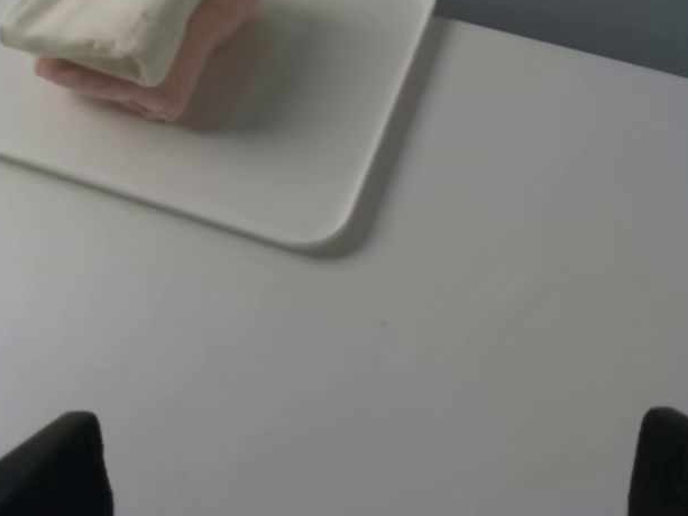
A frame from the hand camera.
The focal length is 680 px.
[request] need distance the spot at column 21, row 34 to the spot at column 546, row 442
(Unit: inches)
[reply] 16.4 in.
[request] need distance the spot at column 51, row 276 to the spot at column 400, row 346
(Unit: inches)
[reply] 9.0 in.
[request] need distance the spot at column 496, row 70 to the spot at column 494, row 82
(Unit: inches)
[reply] 0.5 in.
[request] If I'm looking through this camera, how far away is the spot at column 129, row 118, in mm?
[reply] 504 mm.
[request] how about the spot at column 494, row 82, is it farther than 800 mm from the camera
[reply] No.
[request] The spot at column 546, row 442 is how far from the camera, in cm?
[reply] 40.9 cm.
